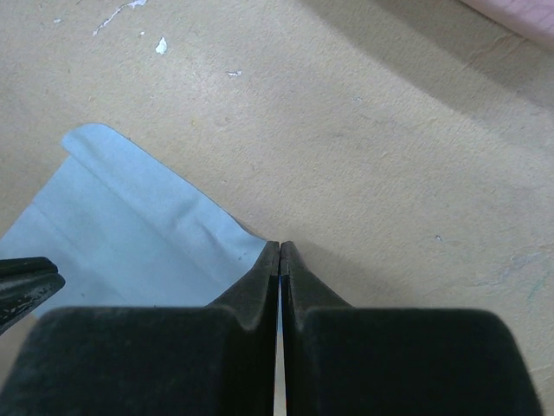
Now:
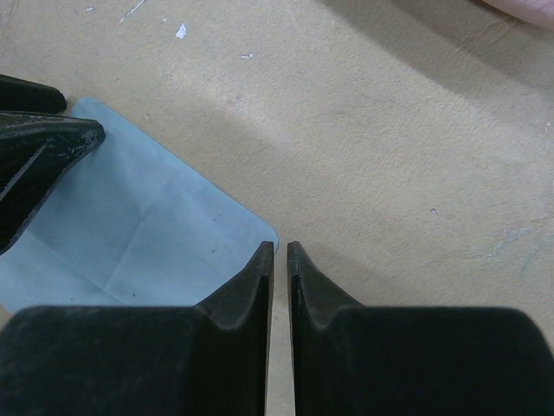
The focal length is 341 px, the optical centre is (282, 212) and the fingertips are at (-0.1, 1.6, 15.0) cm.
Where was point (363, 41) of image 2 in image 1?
[361, 56]
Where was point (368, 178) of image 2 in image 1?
[369, 205]
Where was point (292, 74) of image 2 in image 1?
[285, 94]
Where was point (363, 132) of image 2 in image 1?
[363, 155]
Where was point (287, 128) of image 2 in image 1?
[282, 152]
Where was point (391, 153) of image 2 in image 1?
[393, 178]
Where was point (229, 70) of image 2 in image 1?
[216, 89]
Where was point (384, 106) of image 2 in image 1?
[385, 127]
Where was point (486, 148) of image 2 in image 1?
[493, 172]
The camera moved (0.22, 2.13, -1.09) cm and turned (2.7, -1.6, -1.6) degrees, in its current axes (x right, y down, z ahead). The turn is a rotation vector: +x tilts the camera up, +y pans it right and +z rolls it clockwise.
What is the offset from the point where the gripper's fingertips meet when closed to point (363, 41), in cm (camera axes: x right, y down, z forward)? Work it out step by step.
In image 1: (361, 56)
Lens distortion: small
With the camera's turn undone = (361, 56) rotated by (-2.7, 1.6, 1.6) degrees = (373, 76)
Parallax in y = 76 - 41 = 35 px
Pixels from centre = 76 - 212 = -136 px
Depth = (focal length * move down - pixels from centre * move ahead) / parallax = (341 * 2.13 - (-136) * (-1.09)) / 35 = (726.33 - 148.24) / 35 = 578.09 / 35 = 16.5 cm
Right of the camera = (x - centre x) * depth / focal length = (363 - 282) * 16.5 / 341 = 3.9 cm
Down from the camera = (y - centre y) * depth / focal length = (41 - 212) * 16.5 / 341 = -8.3 cm
From the fingertips = (right, down, depth) - fingertips = (3.9, -8.3, 16.5) - (-0.1, 1.6, 15.0) = (4.0, -9.9, 1.5) cm
Would the fingertips close on that exact spot? no
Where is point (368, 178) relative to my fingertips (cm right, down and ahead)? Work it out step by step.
In image 1: (369, 205)
Lens distortion: small
With the camera's turn undone = (369, 205) rotated by (-2.7, 1.6, 1.6) degrees = (379, 224)
Parallax in y = 224 - 178 = 46 px
Pixels from centre = 224 - 212 = 12 px
Depth = (focal length * move down - pixels from centre * move ahead) / parallax = (341 * 2.13 - 12 * (-1.09)) / 46 = (726.33 - (-13.08)) / 46 = 739.41 / 46 = 16.1 cm
Right of the camera = (x - centre x) * depth / focal length = (368 - 282) * 16.1 / 341 = 4.1 cm
Down from the camera = (y - centre y) * depth / focal length = (178 - 212) * 16.1 / 341 = -1.6 cm
From the fingertips = (right, down, depth) - fingertips = (4.1, -1.6, 16.1) - (-0.1, 1.6, 15.0) = (4.2, -3.2, 1.1) cm
Would the fingertips close on that exact spot? no
